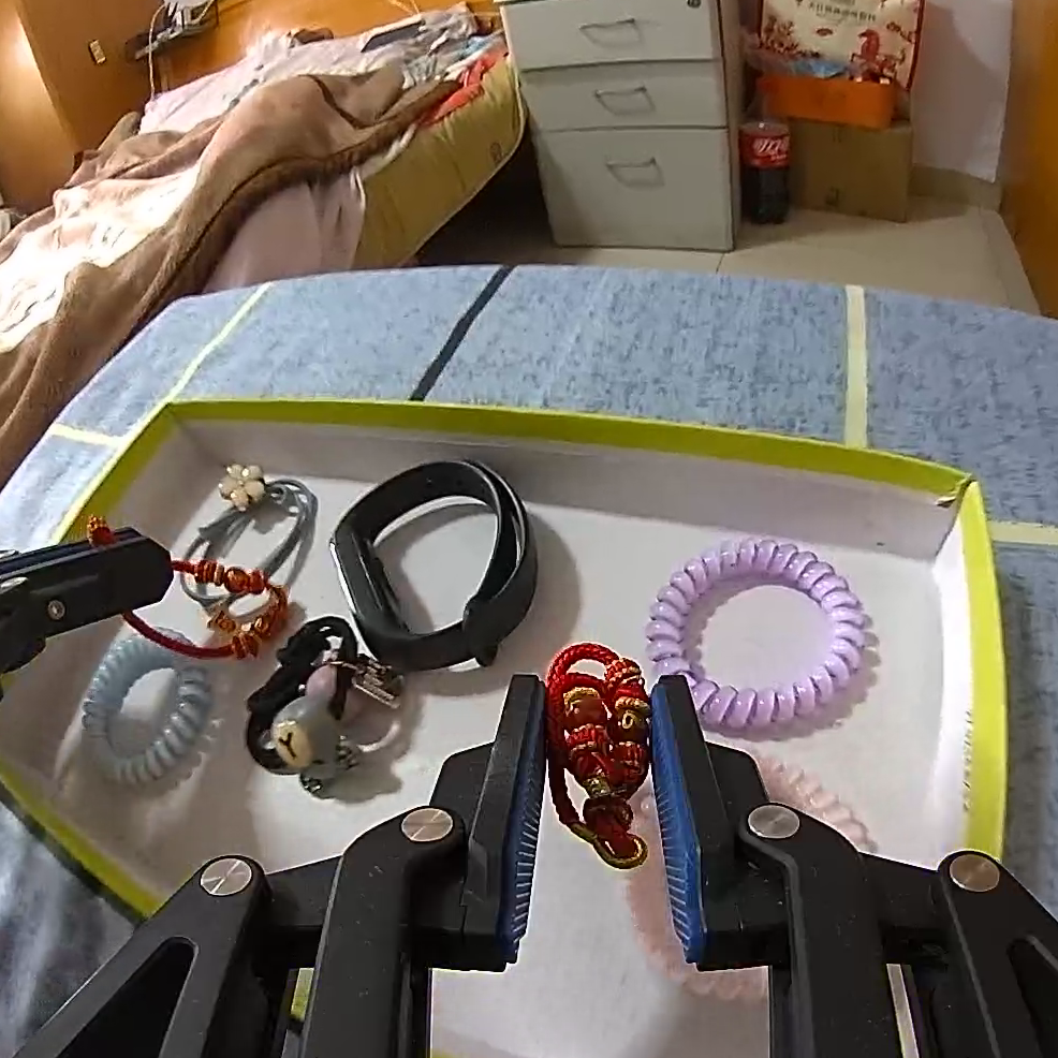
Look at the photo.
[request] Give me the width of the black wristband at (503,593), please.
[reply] 50 millimetres
